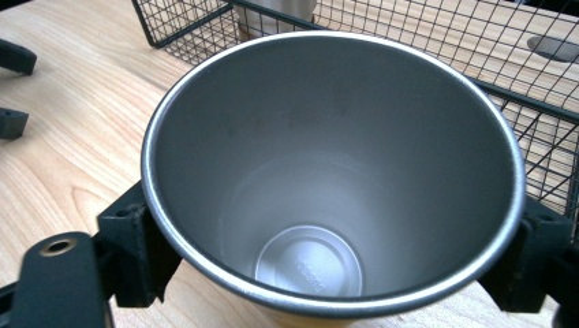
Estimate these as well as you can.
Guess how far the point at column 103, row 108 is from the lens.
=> 0.247 m.
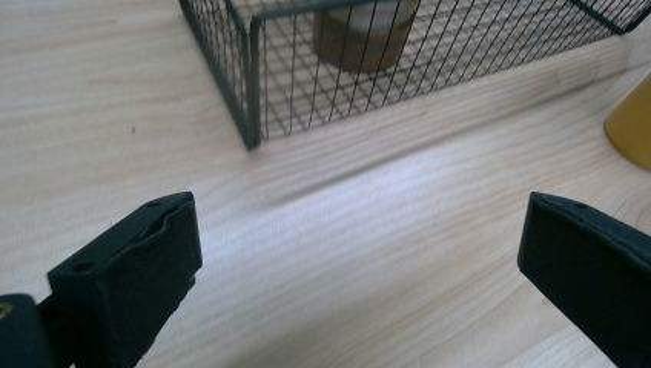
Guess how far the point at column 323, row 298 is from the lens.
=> 0.152 m.
